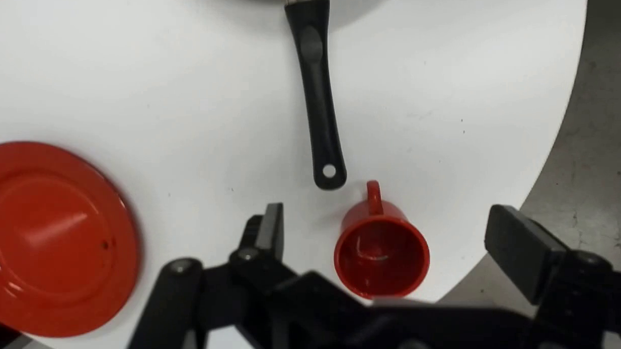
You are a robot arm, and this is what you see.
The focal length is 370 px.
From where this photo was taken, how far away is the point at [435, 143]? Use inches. Close to 16.5 inches.
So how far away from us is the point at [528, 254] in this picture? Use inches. It's roughly 5.2 inches from the lens.
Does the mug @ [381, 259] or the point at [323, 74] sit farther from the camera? The mug @ [381, 259] lies farther out.
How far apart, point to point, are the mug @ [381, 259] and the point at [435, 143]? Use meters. About 0.146 meters.
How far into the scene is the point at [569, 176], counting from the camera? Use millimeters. It's roughly 1097 millimeters from the lens.
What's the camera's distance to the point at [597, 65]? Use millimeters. It's roughly 1037 millimeters from the lens.
